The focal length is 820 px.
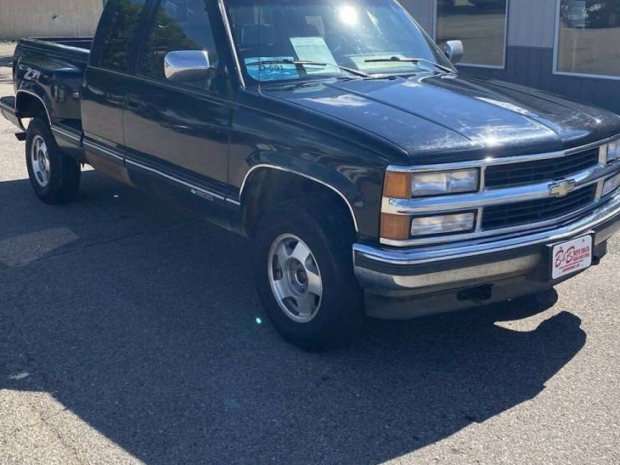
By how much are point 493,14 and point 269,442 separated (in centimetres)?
1129

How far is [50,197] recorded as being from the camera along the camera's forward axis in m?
7.40

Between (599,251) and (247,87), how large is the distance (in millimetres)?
2219

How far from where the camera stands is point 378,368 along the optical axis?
436 cm

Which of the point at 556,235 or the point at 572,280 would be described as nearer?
the point at 556,235

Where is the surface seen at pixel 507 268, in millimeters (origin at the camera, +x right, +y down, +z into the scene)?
(975, 174, 4067)

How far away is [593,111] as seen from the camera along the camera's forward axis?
489cm

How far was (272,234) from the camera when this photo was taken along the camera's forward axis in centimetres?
446

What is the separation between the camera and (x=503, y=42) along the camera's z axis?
44.2 ft

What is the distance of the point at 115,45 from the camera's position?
6.07 meters

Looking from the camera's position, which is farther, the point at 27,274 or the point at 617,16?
the point at 617,16

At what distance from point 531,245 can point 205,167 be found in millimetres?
2063

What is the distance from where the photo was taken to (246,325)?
16.0 ft

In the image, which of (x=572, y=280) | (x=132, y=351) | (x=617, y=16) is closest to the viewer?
(x=132, y=351)

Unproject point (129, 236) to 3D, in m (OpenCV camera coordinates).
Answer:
(-1.44, 0.03, 6.52)

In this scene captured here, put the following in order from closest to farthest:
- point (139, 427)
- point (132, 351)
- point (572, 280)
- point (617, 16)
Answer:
1. point (139, 427)
2. point (132, 351)
3. point (572, 280)
4. point (617, 16)

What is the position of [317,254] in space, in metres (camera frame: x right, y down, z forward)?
(0.04, 0.11, 4.17)

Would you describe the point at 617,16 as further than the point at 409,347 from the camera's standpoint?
Yes

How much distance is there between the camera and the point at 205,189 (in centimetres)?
512

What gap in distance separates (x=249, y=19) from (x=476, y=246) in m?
2.14

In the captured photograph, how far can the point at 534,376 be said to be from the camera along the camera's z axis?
4282mm

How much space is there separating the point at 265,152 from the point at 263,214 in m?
0.39

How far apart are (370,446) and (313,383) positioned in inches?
24.5
